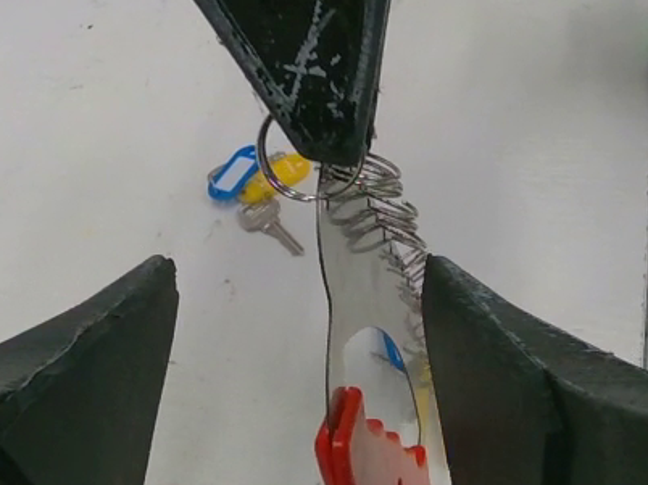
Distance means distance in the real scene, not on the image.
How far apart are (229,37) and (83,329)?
0.197 ft

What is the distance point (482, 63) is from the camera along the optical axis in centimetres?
39.4

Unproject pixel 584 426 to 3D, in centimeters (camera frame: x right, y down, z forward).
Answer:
(2.7, 1.9, 6.9)

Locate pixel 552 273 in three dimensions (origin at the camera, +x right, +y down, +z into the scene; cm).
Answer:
(11.2, 1.5, 31.7)

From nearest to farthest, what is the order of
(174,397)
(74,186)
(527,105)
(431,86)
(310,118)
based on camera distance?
(310,118), (174,397), (527,105), (431,86), (74,186)

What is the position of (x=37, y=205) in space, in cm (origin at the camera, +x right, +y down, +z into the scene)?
(-20.3, -2.6, 43.8)

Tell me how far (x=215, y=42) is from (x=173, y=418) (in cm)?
28.3

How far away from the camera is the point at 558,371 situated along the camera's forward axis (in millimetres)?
84

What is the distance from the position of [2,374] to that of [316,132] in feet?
0.234

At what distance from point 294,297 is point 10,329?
18.4 cm

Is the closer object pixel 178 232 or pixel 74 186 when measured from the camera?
pixel 178 232

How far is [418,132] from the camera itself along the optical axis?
38.1 cm

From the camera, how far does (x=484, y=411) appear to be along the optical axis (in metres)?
0.104

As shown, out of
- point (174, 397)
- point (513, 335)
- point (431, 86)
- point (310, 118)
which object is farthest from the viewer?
point (431, 86)

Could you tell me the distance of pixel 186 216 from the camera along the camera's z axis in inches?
15.63

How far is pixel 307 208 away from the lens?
0.375 meters

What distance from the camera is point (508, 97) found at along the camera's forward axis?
0.376m

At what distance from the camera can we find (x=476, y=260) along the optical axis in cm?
33.1

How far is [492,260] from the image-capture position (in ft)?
1.078

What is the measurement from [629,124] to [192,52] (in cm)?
31.0

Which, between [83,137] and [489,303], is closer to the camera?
[489,303]

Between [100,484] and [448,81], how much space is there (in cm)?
34.6

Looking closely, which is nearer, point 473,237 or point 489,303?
point 489,303
